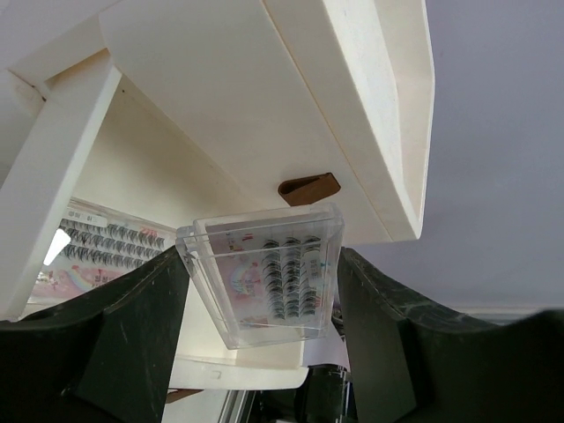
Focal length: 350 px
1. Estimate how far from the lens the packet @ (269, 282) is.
0.150 metres.
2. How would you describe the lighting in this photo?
Dim and uneven
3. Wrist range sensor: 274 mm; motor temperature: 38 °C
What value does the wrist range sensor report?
274 mm
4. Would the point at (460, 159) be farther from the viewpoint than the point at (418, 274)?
No.
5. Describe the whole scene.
Two dark gripper fingers are around a clear plastic case with rows of black lash clusters inside. Behind it are white, open box-like compartments, one with a similar case lying in it and another with a small brown tab on its side. A plain greyish surface fills the right of the view.
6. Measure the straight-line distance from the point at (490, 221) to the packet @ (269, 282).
0.512 metres.
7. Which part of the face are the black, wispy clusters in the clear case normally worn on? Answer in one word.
Eyes
